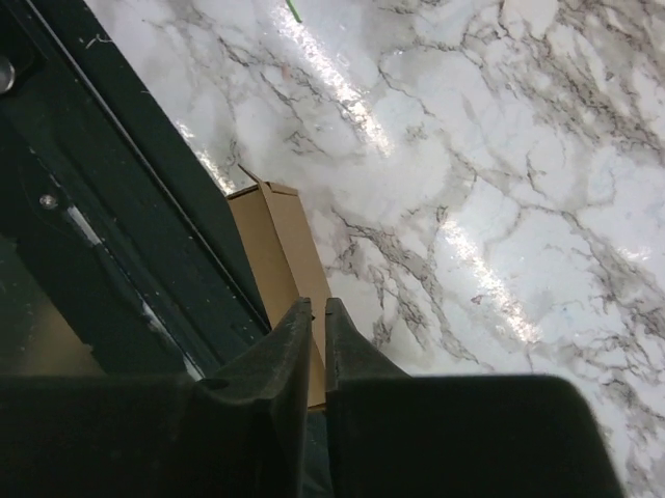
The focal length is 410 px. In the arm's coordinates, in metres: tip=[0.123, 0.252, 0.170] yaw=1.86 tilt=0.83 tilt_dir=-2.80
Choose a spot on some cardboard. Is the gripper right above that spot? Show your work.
Cardboard: pixel (268, 213)
Going straight down, the gripper lands at: (340, 268)
Offset right in the image ≈ -0.034 m
Offset up in the image ≈ 0.037 m
Image right, in the arm's axes = (cos(yaw), sin(yaw)) = (cos(1.86), sin(1.86)) = (-0.285, 0.958)
Image up, in the arm's axes = (-sin(yaw), cos(yaw)) = (-0.958, -0.285)
Move = offset right * image right + offset up * image up = -0.034 * (-0.285, 0.958) + 0.037 * (-0.958, -0.285) = (-0.026, -0.043) m
New position = tip + move = (0.123, 0.252) + (-0.026, -0.043) = (0.097, 0.209) m
Length of the move = sqrt((-0.026)^2 + (-0.043)^2) = 0.050 m
Lined up (within 0.02 m)? 0.050 >= 0.02, so no
